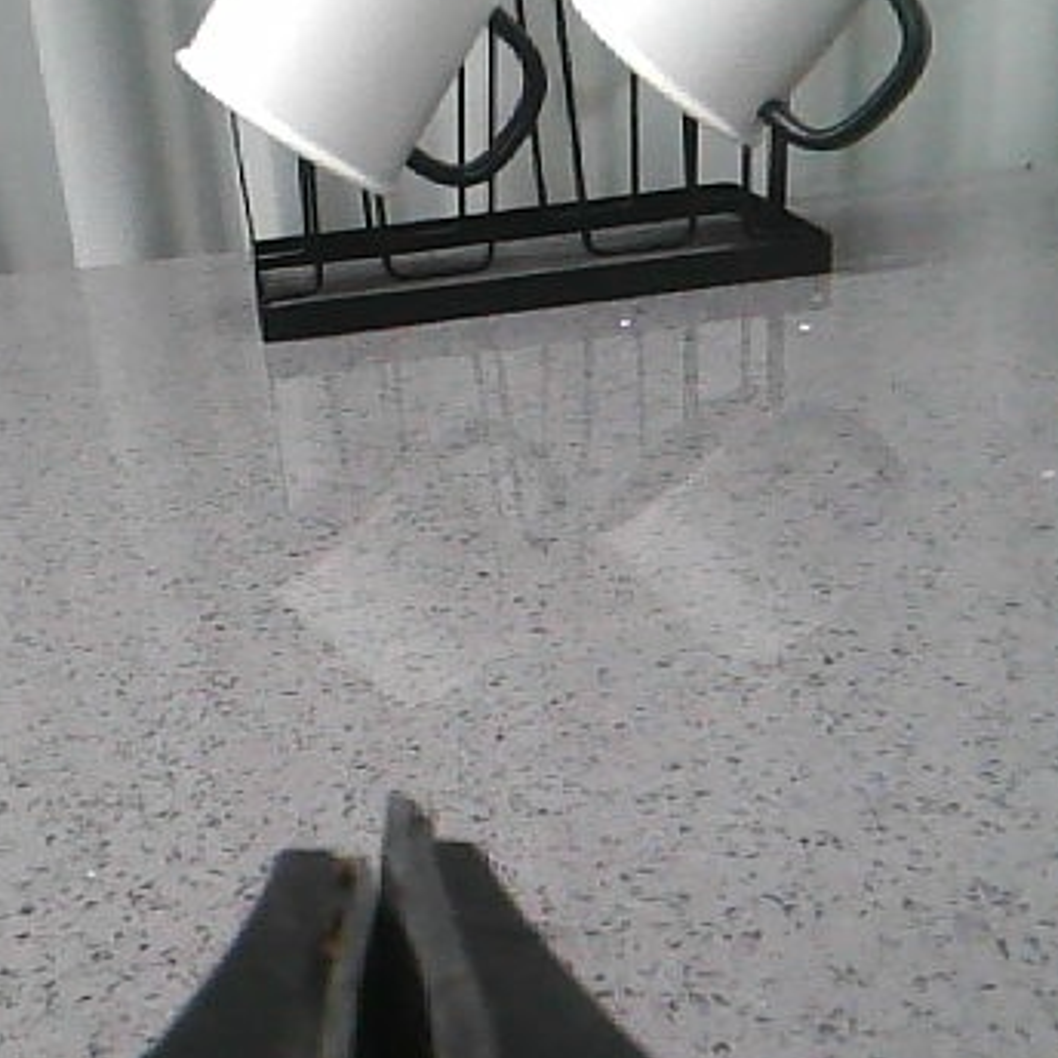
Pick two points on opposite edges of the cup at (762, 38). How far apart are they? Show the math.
True size ≈ 11.2 cm
Edges: (601, 38), (930, 38)
Apparent size = 930 − 601 = 329 px
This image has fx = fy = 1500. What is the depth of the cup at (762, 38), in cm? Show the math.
Depth = focal length × true size / apparent size = 1500 × 11.2 / 329 = 51.1 cm
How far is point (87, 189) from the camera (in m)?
0.739
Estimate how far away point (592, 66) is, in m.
0.688
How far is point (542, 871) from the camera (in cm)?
25.5
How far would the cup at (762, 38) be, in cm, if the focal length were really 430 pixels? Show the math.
Depth = focal length × true size / apparent size = 430 × 11.2 / 329 = 14.6 cm
